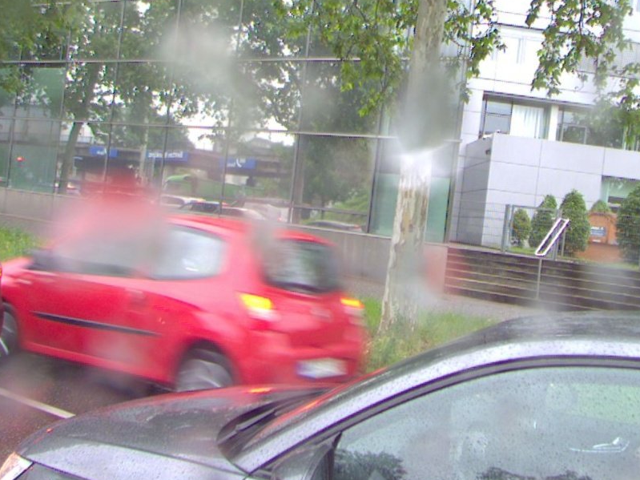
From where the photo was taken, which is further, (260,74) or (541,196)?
(541,196)

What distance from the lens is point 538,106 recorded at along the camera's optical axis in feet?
147

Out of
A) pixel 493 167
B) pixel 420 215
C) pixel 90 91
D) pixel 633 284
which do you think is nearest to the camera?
pixel 420 215

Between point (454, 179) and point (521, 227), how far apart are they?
16.7 m

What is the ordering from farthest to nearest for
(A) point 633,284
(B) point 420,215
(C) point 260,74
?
(C) point 260,74, (A) point 633,284, (B) point 420,215

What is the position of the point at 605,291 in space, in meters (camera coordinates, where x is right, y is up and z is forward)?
(6.55, -1.13, 17.81)

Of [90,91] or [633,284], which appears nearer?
[633,284]

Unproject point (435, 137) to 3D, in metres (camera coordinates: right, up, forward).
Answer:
(1.43, 1.21, 9.67)

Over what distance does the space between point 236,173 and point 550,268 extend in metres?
9.35

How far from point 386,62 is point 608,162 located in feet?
93.2

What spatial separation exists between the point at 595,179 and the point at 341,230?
20885 mm

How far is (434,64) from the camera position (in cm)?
973

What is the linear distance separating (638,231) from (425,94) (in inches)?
609

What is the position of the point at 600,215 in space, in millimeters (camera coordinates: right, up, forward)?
(11621, 946, 32113)

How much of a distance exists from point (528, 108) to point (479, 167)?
7.29 metres

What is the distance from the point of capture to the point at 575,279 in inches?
724

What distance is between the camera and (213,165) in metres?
23.7

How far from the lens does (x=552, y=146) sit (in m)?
37.3

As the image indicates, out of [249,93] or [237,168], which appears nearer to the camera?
[237,168]

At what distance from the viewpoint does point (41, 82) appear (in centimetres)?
3989

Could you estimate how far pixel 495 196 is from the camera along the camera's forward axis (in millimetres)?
37250

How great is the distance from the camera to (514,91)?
43.1 metres

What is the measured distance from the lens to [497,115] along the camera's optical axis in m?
44.4
